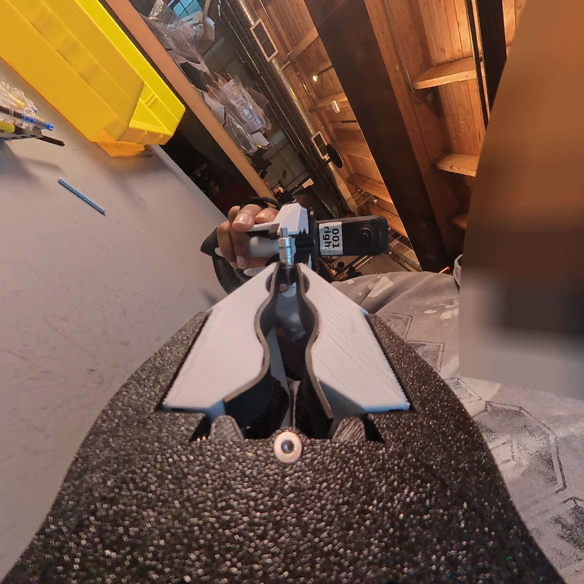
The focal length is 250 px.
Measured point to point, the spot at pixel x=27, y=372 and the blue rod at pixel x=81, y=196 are 18 cm apart.
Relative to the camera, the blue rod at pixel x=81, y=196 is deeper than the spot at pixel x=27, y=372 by 11 cm.
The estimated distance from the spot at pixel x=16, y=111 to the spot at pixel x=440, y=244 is 556 cm.
